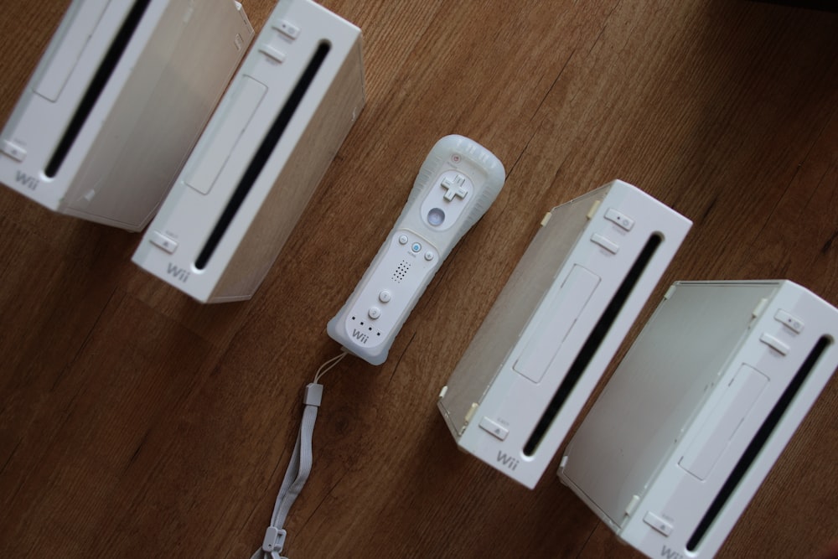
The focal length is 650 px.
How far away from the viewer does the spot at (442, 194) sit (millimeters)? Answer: 407 millimeters
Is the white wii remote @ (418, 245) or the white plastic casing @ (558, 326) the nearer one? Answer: the white plastic casing
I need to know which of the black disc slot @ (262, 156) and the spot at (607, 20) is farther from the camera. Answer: the spot at (607, 20)
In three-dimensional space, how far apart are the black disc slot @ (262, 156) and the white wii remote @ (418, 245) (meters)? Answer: 0.115 meters
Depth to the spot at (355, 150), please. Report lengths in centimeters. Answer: 45.9 centimeters
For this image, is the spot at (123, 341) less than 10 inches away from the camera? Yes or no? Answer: no
